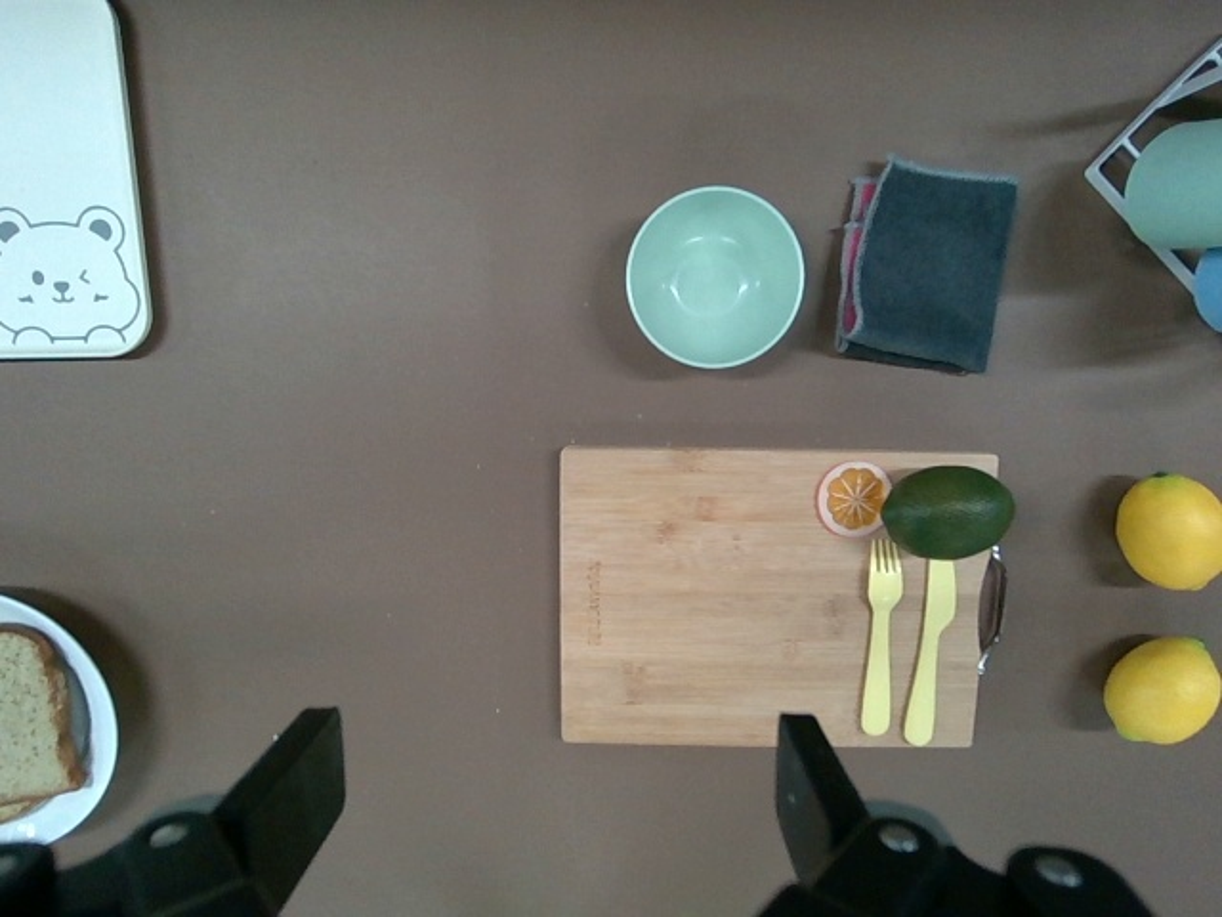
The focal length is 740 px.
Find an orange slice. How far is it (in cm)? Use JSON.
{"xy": [850, 495], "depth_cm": 55.2}
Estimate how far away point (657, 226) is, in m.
0.501
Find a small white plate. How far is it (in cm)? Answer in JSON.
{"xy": [96, 725], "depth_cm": 58.5}
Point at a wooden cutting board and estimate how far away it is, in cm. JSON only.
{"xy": [715, 612], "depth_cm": 57.4}
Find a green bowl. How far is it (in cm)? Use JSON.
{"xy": [715, 258], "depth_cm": 53.4}
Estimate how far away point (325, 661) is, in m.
0.604
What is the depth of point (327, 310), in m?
0.561
